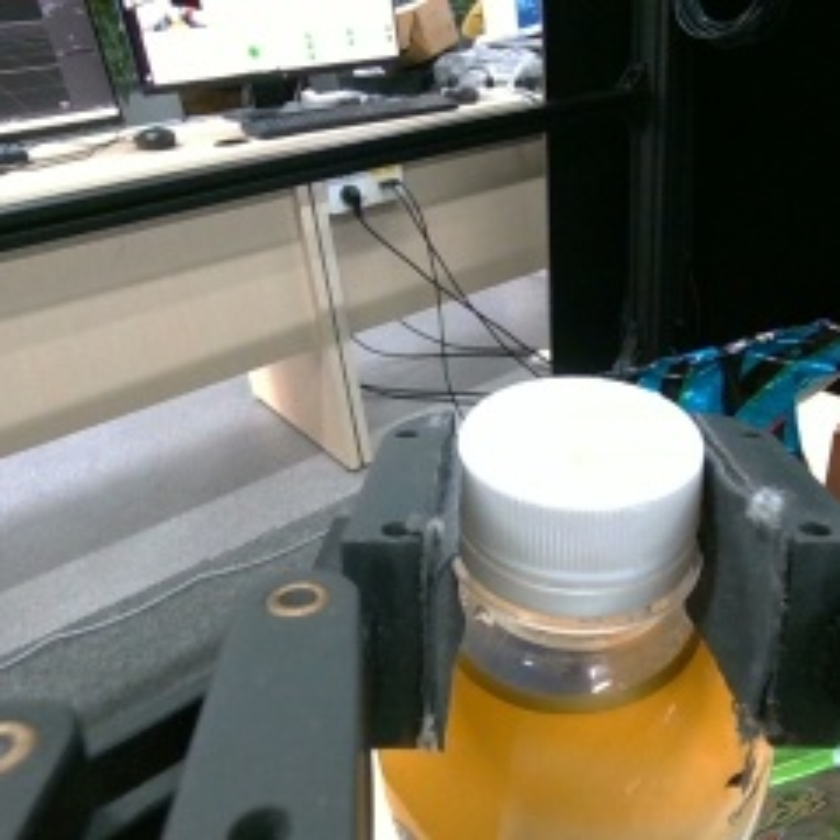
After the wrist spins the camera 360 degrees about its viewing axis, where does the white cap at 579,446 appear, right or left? right
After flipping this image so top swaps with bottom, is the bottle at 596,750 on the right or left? right
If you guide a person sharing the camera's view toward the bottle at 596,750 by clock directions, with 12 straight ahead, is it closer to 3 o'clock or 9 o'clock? 3 o'clock
